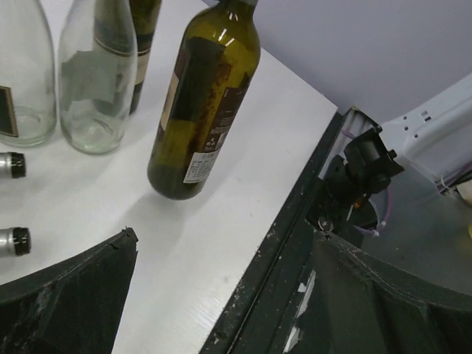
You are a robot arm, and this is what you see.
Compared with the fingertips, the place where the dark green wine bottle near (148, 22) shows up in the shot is higher.
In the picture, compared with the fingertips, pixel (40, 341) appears lower.
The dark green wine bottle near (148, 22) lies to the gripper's left.
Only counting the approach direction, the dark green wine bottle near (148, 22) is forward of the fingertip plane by 32.0 cm.
